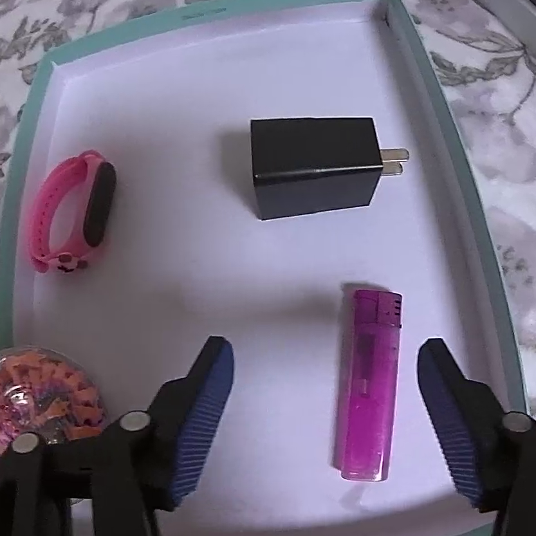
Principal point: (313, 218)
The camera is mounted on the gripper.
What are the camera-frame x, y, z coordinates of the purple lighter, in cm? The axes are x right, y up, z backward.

(1.7, -7.6, -14.8)

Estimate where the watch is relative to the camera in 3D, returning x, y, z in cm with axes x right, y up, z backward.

(-11.6, 3.4, -17.3)

